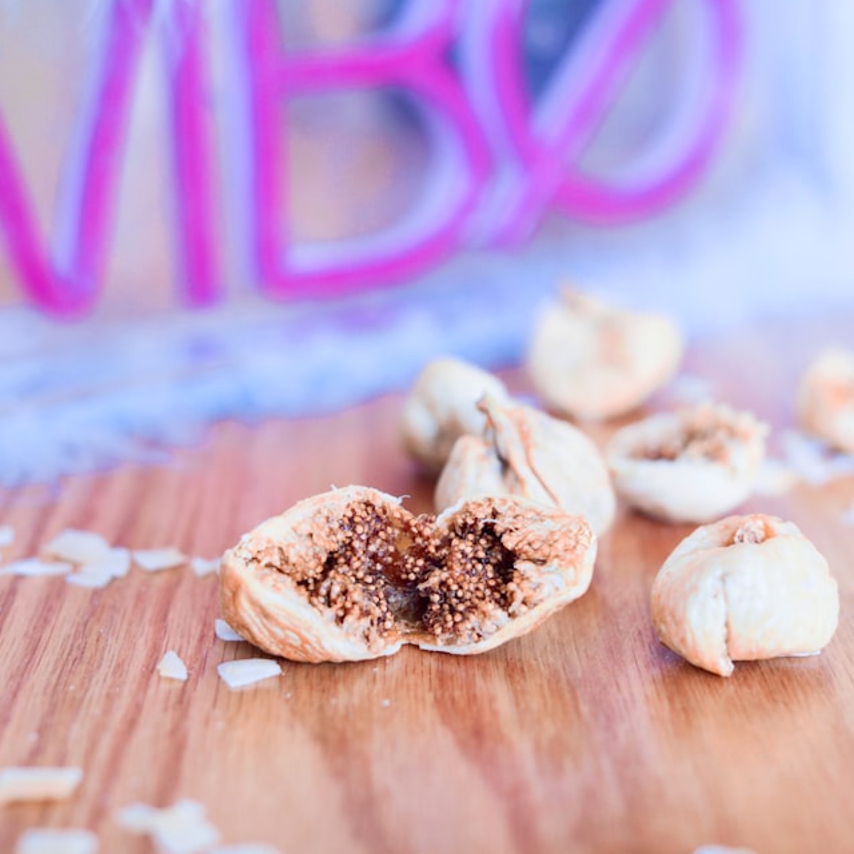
Do you think the spot at <108, 26> or the halved dried fig @ <402, 574> is closer to the camera? -> the halved dried fig @ <402, 574>
The spot at <603, 407> and the spot at <578, 494>: which one is nearer to the camera? -> the spot at <578, 494>
Could you tell me how far apart the halved dried fig @ <402, 574> and the spot at <108, 26> really are, in millimeters? Roughly is fine. -> approx. 121 mm
How much distance separates the camera from the spot at <179, 686>, in millimeters? Roughly is fine. -> approx. 239 mm
The spot at <179, 686> from the spot at <578, 494>, distance, in millimeters? Roughly is fine. -> approx. 65 mm
